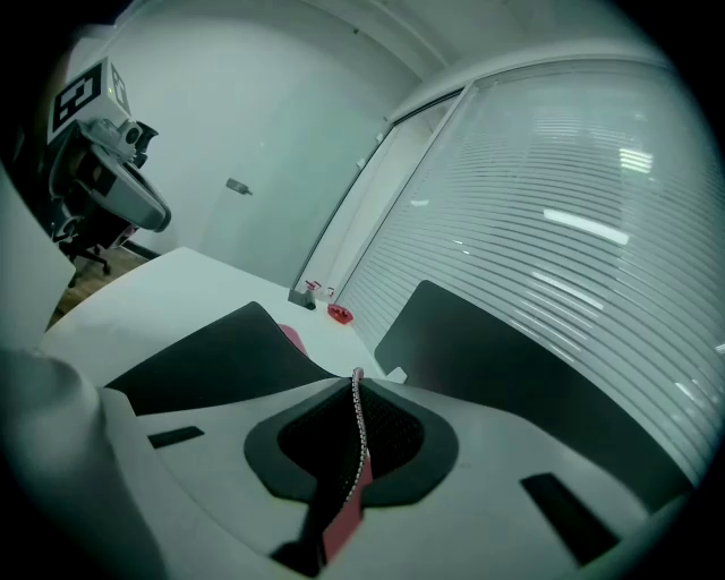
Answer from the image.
I'd like to know the distance between point (297, 168) and point (321, 312). Measure in mm.
1391 mm
Find the real distance, not the image one, between point (492, 378) and point (497, 384). Measure in mm.
13 mm
Is the gap between the camera and point (492, 378) smaller than 400 mm?
yep
How far does the camera sit from point (390, 154) in mm?
1576 mm
